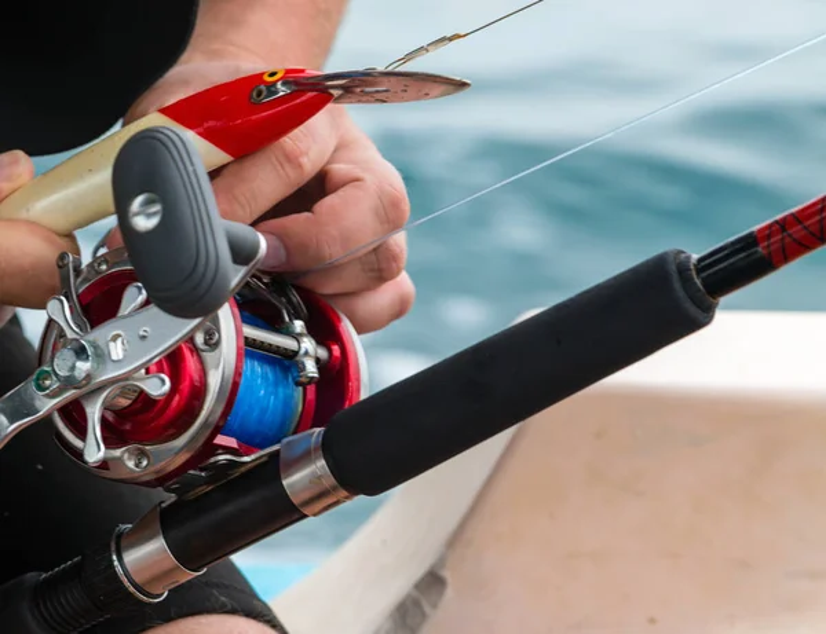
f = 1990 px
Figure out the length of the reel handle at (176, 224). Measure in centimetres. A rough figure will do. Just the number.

6

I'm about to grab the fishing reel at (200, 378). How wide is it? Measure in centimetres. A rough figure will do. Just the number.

11

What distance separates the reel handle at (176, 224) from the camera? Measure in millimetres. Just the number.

565

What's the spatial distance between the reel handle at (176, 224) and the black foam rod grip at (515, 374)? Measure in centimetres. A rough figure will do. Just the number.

13

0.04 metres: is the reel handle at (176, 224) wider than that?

no

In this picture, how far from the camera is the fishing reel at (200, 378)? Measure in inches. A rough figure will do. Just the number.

28

